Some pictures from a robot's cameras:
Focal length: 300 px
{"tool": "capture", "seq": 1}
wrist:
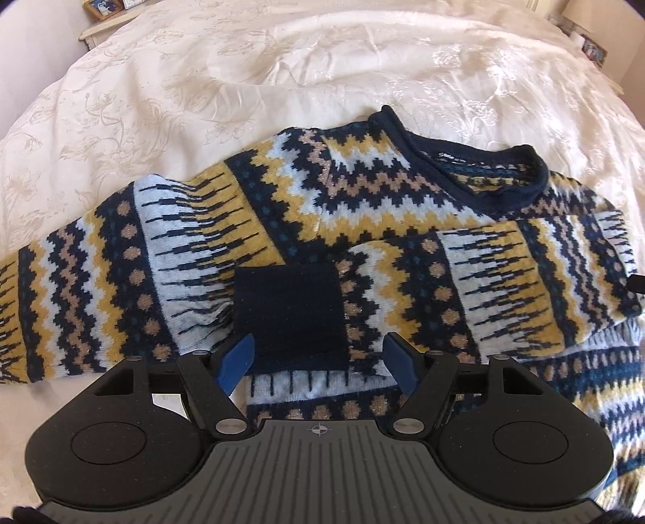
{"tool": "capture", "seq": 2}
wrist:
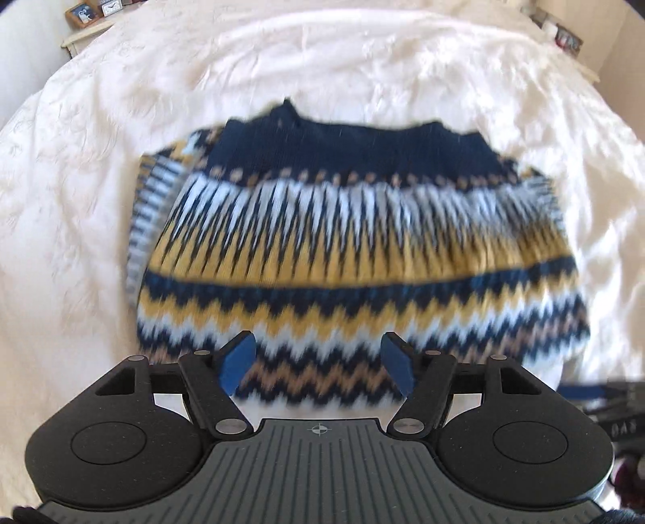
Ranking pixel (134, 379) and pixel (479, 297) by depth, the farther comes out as pixel (479, 297).
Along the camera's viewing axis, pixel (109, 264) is 0.184 metres out.
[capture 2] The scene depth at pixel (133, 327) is 0.171 metres.
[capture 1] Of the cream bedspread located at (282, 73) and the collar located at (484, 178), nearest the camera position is the collar.
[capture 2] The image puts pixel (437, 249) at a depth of 0.211 metres.
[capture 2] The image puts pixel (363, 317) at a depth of 0.186 metres.
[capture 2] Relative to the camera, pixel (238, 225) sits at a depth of 0.207 metres.
